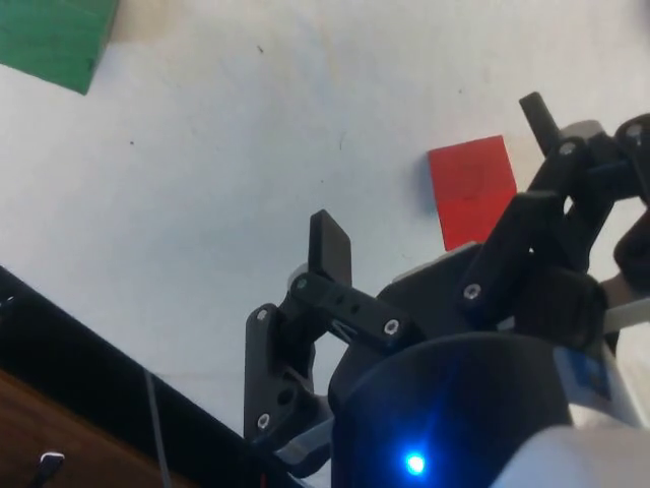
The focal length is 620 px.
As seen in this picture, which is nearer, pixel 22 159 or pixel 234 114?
pixel 234 114

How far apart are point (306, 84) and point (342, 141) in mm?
49

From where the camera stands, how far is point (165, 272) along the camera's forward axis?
0.510 meters

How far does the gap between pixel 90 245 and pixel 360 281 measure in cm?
21.7

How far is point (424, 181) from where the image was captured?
17.11 inches

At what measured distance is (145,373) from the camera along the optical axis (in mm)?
643

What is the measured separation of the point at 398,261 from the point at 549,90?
0.179m

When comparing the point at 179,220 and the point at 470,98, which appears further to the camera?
the point at 179,220

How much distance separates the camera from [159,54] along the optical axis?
358 mm

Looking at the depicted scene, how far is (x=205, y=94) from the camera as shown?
379 mm

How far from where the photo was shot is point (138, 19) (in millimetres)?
343

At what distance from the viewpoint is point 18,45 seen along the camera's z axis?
11.73 inches

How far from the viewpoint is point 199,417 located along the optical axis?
28.16 inches

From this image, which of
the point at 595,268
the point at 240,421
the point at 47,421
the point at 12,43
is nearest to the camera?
the point at 12,43

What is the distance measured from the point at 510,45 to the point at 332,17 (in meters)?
0.103

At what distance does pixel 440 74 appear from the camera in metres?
0.369

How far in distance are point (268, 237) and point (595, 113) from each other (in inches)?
9.56

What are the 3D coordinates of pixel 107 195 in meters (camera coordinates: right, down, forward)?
(-0.157, -0.042, 0.443)

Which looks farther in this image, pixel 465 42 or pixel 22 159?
pixel 22 159

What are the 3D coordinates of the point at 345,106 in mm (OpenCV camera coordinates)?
(12, -93, 386)

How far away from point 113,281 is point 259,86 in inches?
9.22

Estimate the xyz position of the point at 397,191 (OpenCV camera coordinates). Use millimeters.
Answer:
(50, -45, 441)

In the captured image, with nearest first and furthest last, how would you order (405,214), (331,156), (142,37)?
1. (142,37)
2. (331,156)
3. (405,214)
